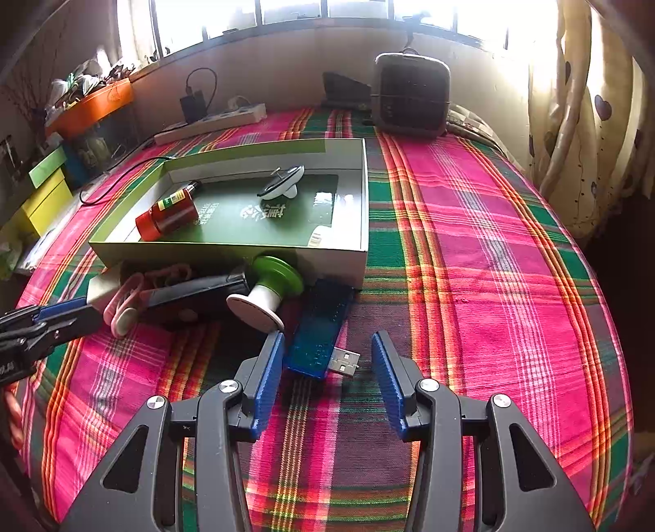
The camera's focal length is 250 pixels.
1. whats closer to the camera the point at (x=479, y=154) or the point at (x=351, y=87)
the point at (x=479, y=154)
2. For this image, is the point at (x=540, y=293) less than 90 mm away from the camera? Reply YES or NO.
NO
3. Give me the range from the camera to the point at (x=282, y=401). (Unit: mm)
113 mm
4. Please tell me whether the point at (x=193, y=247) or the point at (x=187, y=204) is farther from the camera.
the point at (x=187, y=204)
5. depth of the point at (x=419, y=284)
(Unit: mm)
154 mm
